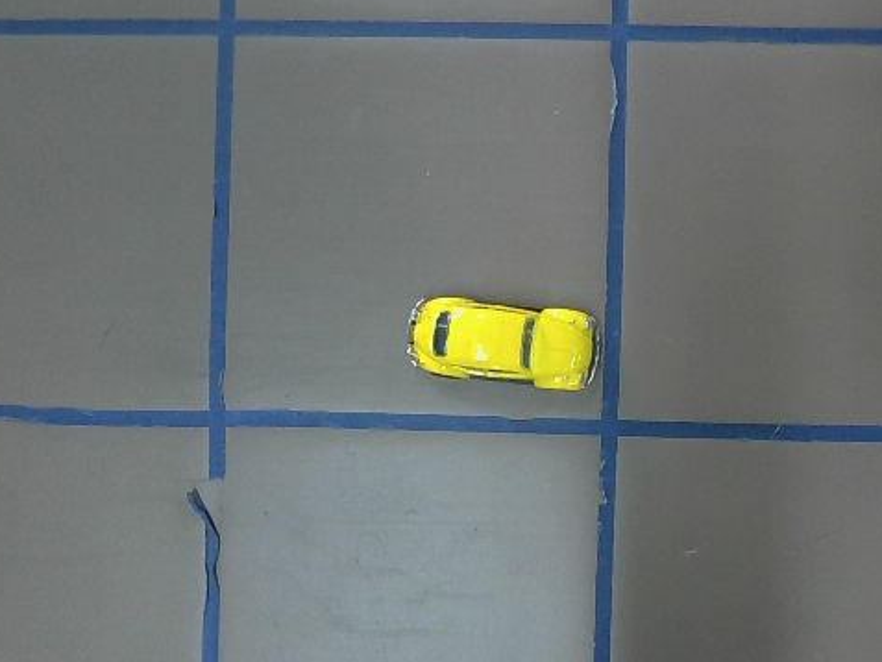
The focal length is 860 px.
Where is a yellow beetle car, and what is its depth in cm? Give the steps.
Position in the image: (459, 337)
Edge pixels: (410, 333), (598, 353)
Size in the image = √((598 − 410)² + (353 − 333)²) = 189 px
True size ≈ 11.3 cm
Depth = focal length × true size / size in the image = 860 × 11.3 / 189 = 51.4 cm
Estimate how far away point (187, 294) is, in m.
0.525
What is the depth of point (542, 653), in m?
0.523
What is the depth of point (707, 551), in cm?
52.0
